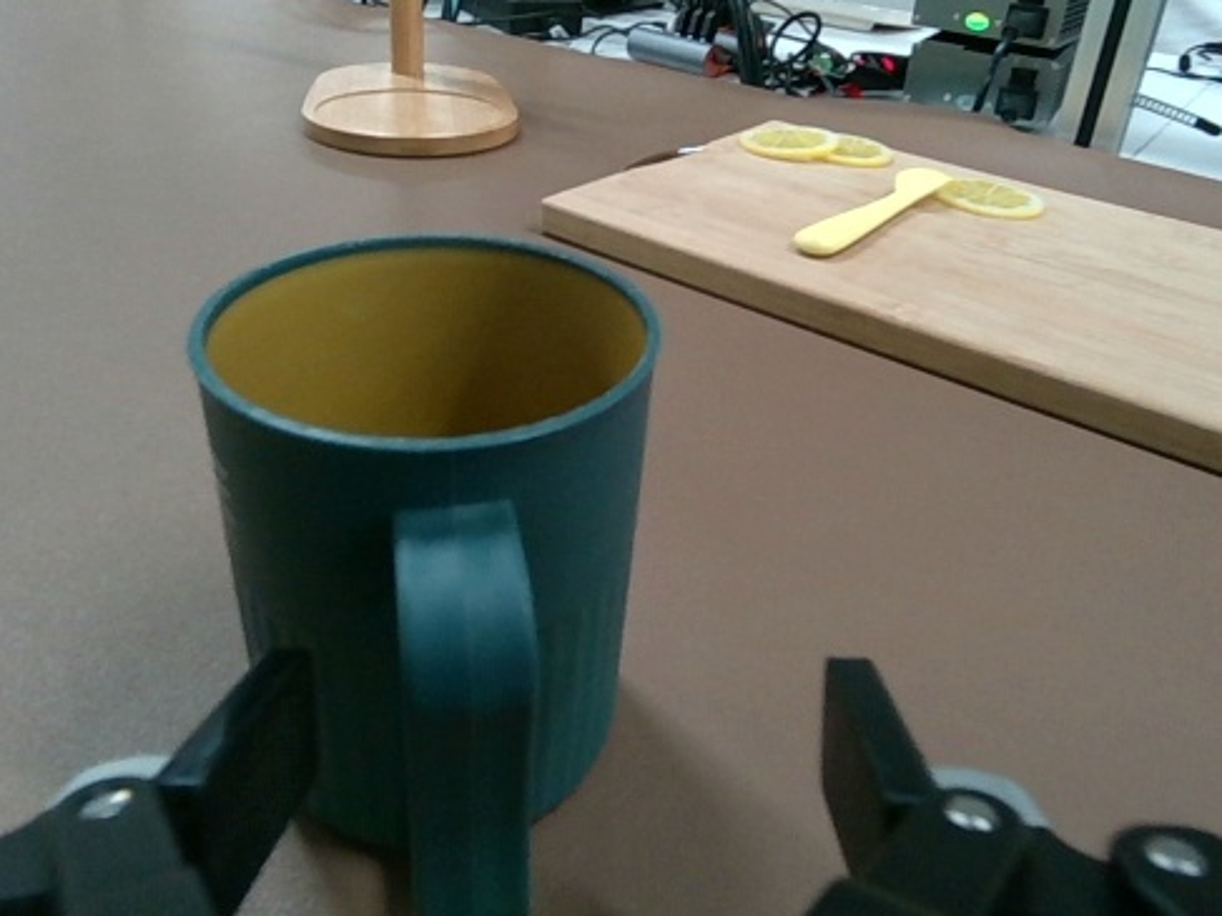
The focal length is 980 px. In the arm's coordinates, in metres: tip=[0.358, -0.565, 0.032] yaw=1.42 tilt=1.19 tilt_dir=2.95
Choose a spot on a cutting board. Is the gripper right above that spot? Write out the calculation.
Cutting board: pixel (1170, 337)
Going straight down, the gripper lands at: (560, 877)
Error right in the picture: about 0.230 m
Error up in the picture: about 0.227 m
Picture right, in the arm's axes = (cos(yaw), sin(yaw)) = (cos(1.42), sin(1.42)) = (0.150, 0.989)
Picture up, in the arm's axes = (-sin(yaw), cos(yaw)) = (-0.989, 0.150)
Move = error right * picture right + error up * picture up = 0.230 * (0.150, 0.989) + 0.227 * (-0.989, 0.150) = (-0.190, 0.262) m
Goal = tip + move = (0.358, -0.565) + (-0.190, 0.262) = (0.168, -0.303) m
Length of the move = sqrt((-0.190)^2 + 0.262^2) = 0.324 m
Lined up (within 0.02 m)? 0.324 >= 0.02, so no
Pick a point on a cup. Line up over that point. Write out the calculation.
Cup: pixel (425, 402)
Going straight down, the gripper lands at: (560, 877)
Error right in the picture: about -0.037 m
Error up in the picture: about 0.074 m
Picture right, in the arm's axes = (cos(yaw), sin(yaw)) = (cos(1.42), sin(1.42)) = (0.150, 0.989)
Picture up, in the arm's axes = (-sin(yaw), cos(yaw)) = (-0.989, 0.150)
Move = error right * picture right + error up * picture up = -0.037 * (0.150, 0.989) + 0.074 * (-0.989, 0.150) = (-0.079, -0.025) m
Goal = tip + move = (0.358, -0.565) + (-0.079, -0.025) = (0.279, -0.590) m
Length of the move = sqrt((-0.079)^2 + (-0.025)^2) = 0.083 m
Lined up before moving (within 0.02 m)? 0.083 >= 0.02, so no
